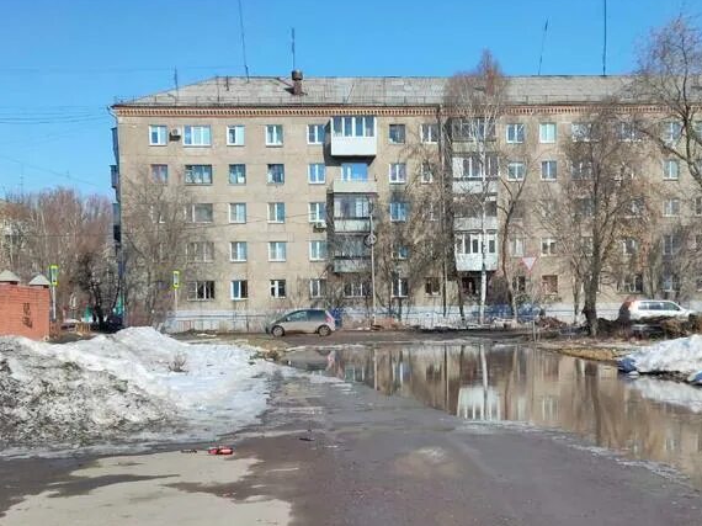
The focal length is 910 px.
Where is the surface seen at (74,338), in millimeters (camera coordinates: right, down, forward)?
(-12113, 3333, 40452)

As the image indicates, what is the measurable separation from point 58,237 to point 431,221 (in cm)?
3135

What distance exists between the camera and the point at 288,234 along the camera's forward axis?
62822 mm

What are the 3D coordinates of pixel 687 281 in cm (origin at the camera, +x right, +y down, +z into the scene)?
(2053, 111, 5473)

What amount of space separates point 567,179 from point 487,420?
34497 mm

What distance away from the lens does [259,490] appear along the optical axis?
9248 millimetres

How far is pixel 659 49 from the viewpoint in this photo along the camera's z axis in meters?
39.4

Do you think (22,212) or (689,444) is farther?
(22,212)

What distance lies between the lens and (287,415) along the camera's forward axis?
15798 mm

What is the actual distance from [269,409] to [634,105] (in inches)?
1200

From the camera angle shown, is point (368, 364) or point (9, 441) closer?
point (9, 441)

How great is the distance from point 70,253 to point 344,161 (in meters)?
22.4

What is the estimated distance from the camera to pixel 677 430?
13.2 meters

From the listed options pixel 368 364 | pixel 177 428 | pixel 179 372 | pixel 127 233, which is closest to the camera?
pixel 177 428

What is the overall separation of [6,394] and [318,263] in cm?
4894

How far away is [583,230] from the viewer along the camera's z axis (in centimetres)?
4577

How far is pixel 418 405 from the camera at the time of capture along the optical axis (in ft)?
56.6

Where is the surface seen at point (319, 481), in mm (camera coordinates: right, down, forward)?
(-342, 2365, 9751)

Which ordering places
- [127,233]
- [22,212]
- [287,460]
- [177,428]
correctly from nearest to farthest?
[287,460], [177,428], [127,233], [22,212]

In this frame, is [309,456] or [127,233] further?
[127,233]

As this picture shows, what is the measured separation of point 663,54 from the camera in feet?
129

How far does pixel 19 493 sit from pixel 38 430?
3.87 m

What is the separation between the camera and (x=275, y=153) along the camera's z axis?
63152 mm
